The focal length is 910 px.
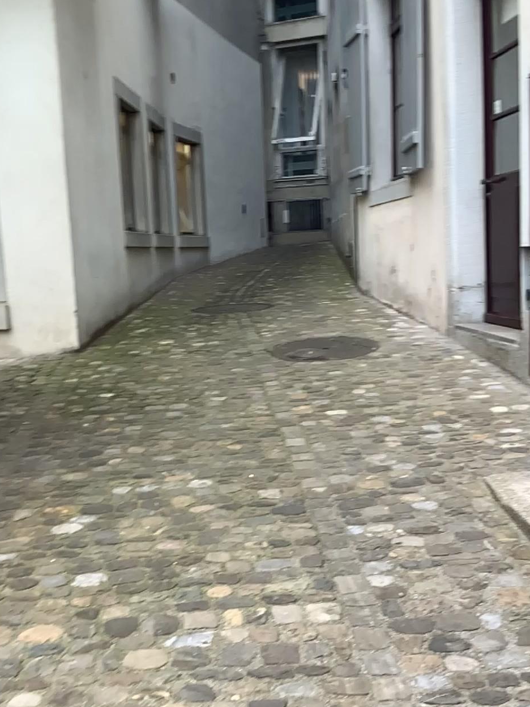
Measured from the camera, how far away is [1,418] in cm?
474

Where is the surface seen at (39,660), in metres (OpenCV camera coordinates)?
(-0.61, 0.83, 2.40)

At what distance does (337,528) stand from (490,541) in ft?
1.71

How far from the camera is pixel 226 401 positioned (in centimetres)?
484

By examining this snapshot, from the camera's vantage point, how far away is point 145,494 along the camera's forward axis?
140 inches

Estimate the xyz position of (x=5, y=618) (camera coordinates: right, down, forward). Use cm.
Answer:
(-77, 78, 264)

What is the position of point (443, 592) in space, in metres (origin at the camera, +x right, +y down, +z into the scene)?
(0.53, 0.72, 2.68)

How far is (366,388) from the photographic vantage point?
4900 mm

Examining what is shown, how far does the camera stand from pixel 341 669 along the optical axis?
7.66 ft

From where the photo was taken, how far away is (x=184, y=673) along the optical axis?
7.63 feet

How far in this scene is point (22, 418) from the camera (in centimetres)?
471

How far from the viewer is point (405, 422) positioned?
14.0ft

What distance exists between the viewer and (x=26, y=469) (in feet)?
12.9
